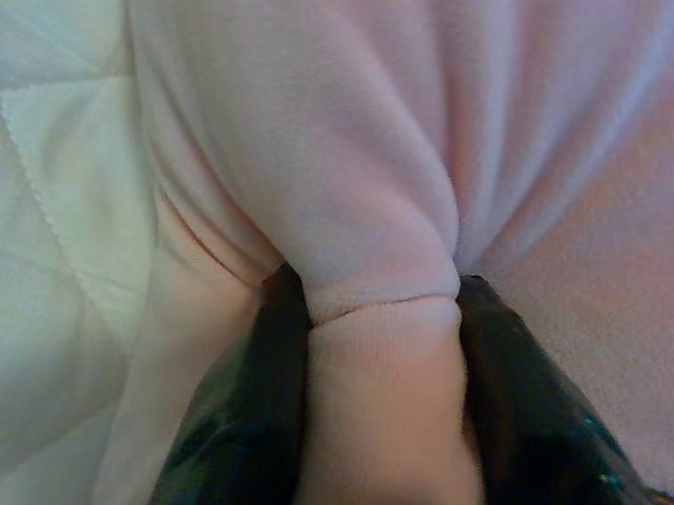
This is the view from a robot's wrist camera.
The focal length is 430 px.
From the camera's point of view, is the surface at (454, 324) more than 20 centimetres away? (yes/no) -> No.
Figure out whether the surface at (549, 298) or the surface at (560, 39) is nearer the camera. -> The surface at (560, 39).
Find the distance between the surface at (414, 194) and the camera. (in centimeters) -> 7.0 centimetres.
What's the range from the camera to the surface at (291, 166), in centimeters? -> 6.7 centimetres.
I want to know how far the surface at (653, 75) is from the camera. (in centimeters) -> 7.0 centimetres.
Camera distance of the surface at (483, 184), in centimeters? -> 7.6 centimetres.
